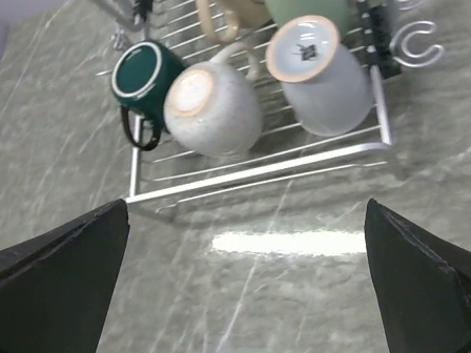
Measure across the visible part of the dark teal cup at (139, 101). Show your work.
True span ≈ 11.4 cm
Opposite edges: (128, 139), (157, 42)
Apparent span = √((157 − 128)² + (139 − 42)²) = 101 px
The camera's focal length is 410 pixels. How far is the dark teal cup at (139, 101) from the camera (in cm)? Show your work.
Depth = focal length × true span ÷ apparent span = 410 × 11.4 ÷ 101 = 46.3 cm
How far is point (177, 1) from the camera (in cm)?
66.8
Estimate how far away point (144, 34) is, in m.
0.567
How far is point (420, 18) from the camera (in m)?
0.464
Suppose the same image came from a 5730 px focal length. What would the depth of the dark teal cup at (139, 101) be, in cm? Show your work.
Depth = focal length × true span ÷ apparent span = 5730 × 11.4 ÷ 101 = 646.8 cm
